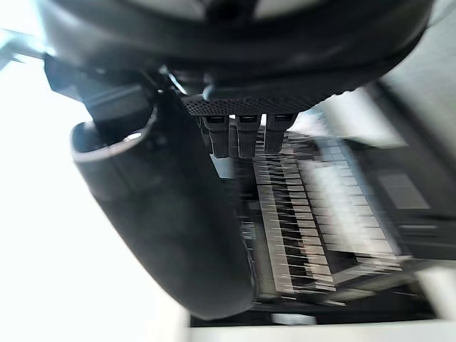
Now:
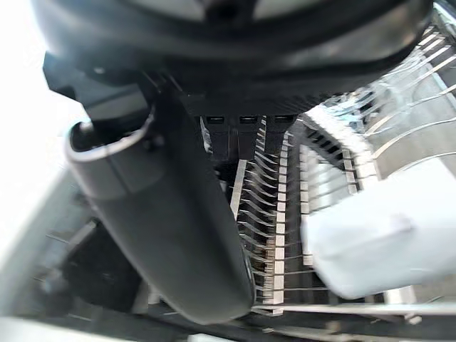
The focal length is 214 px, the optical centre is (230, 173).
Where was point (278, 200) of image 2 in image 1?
[306, 203]
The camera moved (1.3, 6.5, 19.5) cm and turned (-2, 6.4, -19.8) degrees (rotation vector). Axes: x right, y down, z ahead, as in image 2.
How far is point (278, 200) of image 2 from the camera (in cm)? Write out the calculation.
Match in image 1: (306, 203)
Lens distortion: small
Without the rotation = (306, 203) rotated by (2, -6.4, 19.8) degrees = (267, 214)
Shift in y = 214 - 200 = 14 px
Pixels from centre = 214 - 173 = 41 px
Depth = (focal length · move down - pixels from centre · move ahead) / shift = (214 · 6.5 - 41 · 19.5) / 14 = (1391 - 799.5) / 14 = 591.5 / 14 = 42.2 cm
